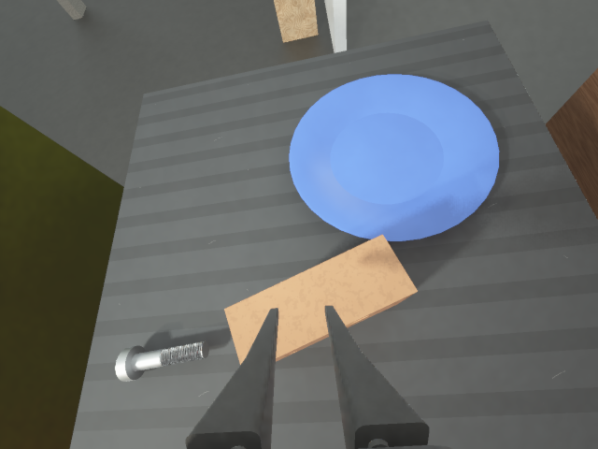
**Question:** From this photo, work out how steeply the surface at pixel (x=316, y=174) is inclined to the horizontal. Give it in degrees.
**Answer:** 19°

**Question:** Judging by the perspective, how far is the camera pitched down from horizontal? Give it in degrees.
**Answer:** 66°

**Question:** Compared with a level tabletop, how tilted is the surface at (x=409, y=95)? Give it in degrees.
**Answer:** 19°

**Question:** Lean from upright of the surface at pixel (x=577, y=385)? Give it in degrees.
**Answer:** 90°

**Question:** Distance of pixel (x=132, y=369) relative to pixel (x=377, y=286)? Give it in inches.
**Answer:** 9.6 in

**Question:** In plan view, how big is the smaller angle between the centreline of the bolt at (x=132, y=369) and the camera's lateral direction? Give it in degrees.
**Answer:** 9°

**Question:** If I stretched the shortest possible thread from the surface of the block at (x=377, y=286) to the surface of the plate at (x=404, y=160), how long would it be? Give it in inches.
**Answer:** 0.7 in

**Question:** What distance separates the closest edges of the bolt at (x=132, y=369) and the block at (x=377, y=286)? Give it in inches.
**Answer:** 2.1 in

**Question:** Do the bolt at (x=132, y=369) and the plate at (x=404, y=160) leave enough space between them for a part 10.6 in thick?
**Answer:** no

